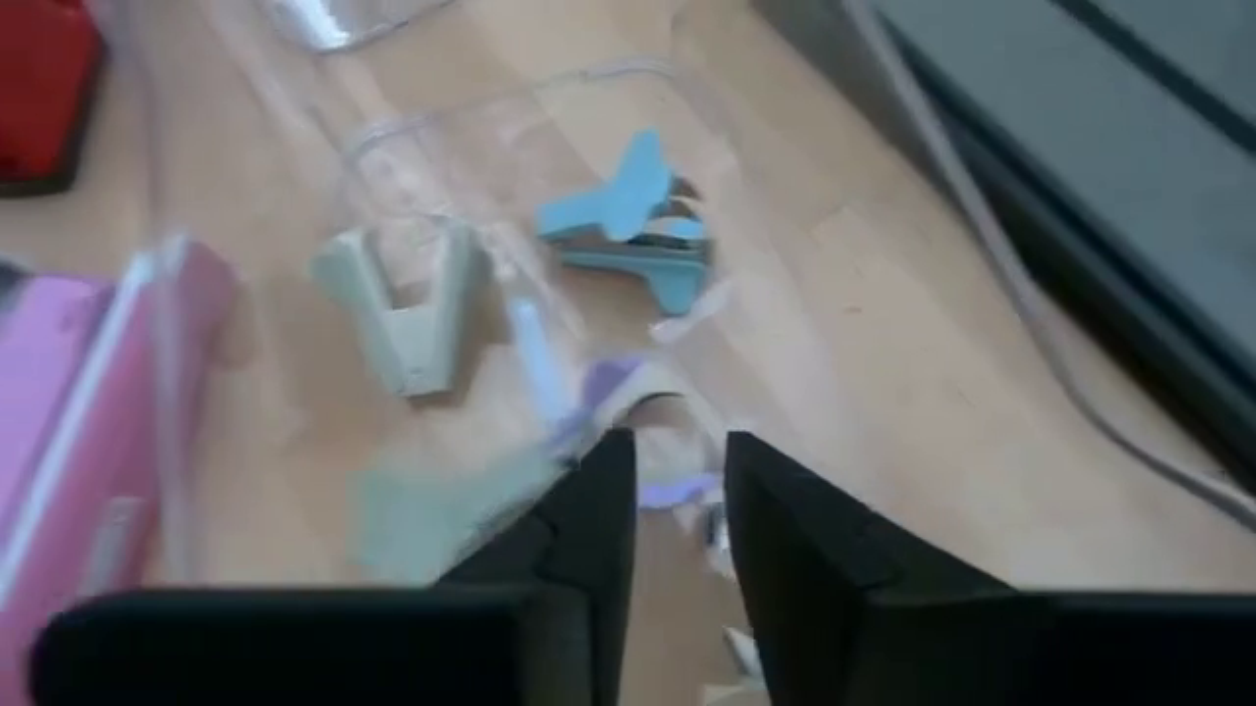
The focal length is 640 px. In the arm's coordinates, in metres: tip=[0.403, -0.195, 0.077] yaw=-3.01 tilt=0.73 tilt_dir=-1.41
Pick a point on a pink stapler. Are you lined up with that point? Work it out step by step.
Pink stapler: pixel (75, 322)
Going straight down, the gripper lands at: (667, 516)
Error right in the picture ≈ -0.172 m
Error up in the picture ≈ 0.051 m
Picture right, in the arm's axes = (cos(yaw), sin(yaw)) = (cos(-3.01), sin(-3.01)) = (-0.991, -0.131)
Picture up, in the arm's axes = (-sin(yaw), cos(yaw)) = (0.131, -0.991)
Move = error right * picture right + error up * picture up = -0.172 * (-0.991, -0.131) + 0.051 * (0.131, -0.991) = (0.177, -0.028) m
New position = tip + move = (0.403, -0.195) + (0.177, -0.028) = (0.580, -0.223) m
Distance to move = sqrt(0.177^2 + (-0.028)^2) = 0.179 m
Lined up (within 0.02 m)? 0.179 >= 0.02, so no
